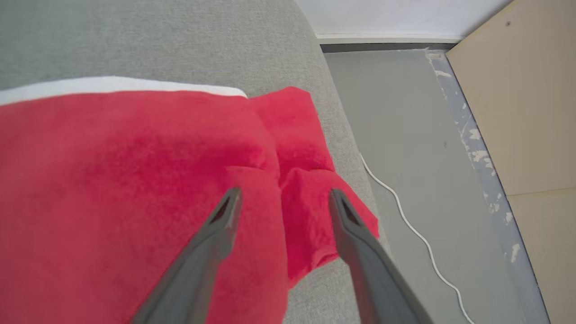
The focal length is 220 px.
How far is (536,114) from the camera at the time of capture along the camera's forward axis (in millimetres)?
673

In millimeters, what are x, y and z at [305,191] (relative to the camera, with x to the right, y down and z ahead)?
(16, 27, 194)

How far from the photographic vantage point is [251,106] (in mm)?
212

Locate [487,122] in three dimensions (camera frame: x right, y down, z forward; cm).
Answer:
(75.0, -14.8, 80.9)

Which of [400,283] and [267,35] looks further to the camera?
[267,35]

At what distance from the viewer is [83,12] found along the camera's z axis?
222mm

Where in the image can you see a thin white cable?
(404, 218)

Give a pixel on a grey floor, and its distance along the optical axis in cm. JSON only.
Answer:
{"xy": [405, 112], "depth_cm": 76.9}

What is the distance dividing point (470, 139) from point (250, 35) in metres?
0.895

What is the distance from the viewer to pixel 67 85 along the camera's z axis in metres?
0.189

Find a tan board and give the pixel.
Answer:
(531, 103)

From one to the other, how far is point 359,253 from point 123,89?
23.2 centimetres

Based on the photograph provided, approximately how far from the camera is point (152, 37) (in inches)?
9.02

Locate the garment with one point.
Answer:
[113, 170]

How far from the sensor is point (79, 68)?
19.9 cm

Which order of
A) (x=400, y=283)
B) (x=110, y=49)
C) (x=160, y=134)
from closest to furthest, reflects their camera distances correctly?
(x=400, y=283), (x=160, y=134), (x=110, y=49)

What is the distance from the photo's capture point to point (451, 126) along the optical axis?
793mm

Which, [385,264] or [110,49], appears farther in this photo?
[110,49]

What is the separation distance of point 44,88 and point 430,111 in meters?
0.954

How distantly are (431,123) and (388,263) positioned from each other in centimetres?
87.5

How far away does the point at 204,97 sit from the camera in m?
0.206
